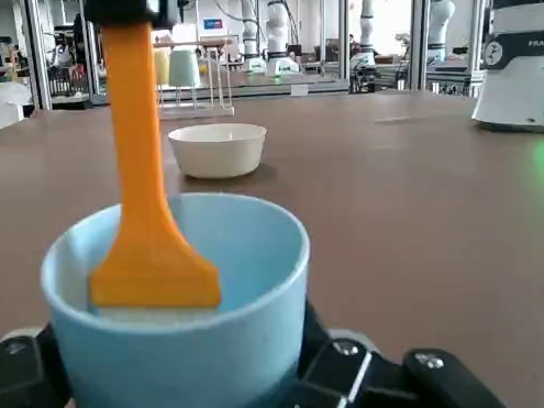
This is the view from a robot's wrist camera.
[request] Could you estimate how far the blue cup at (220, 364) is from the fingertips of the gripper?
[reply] ~0.066 m
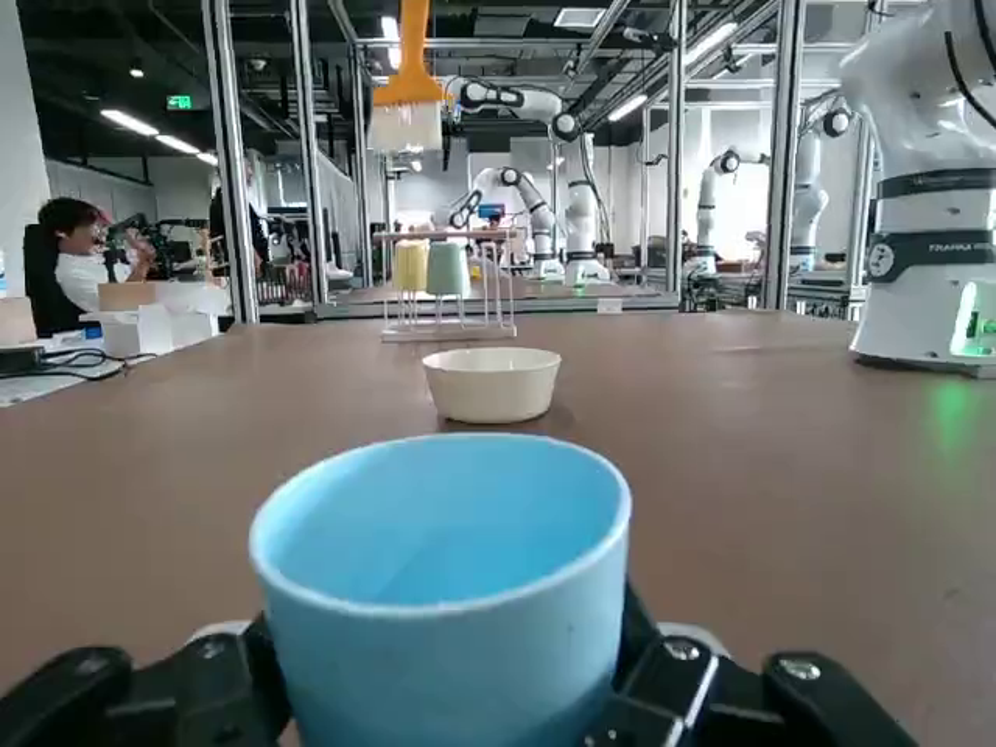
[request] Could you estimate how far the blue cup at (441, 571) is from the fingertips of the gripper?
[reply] ~0.013 m
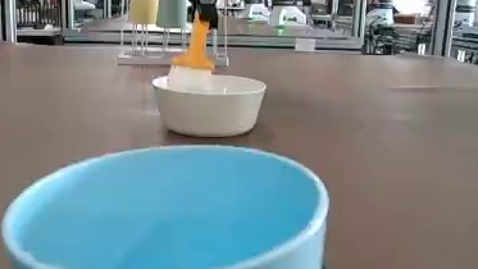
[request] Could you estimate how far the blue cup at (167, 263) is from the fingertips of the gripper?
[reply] ~0.012 m
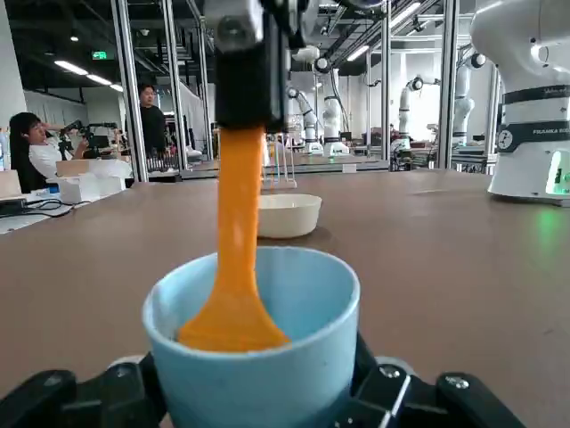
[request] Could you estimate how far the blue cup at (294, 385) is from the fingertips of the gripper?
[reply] ~0.067 m
